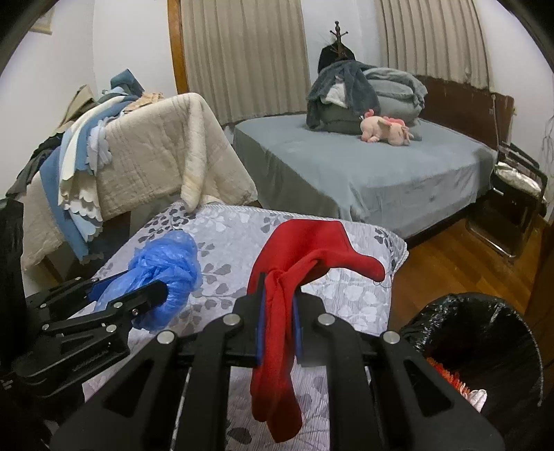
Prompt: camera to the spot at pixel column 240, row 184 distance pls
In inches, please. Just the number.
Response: 26.2

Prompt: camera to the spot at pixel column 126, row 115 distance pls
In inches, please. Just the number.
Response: 15.9

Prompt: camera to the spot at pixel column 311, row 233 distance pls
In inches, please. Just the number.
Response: 5.9

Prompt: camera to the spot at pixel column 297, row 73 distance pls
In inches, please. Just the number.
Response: 82.8

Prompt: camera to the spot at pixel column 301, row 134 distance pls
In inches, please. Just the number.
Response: 49.5

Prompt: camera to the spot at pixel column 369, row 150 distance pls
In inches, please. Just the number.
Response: 35.5

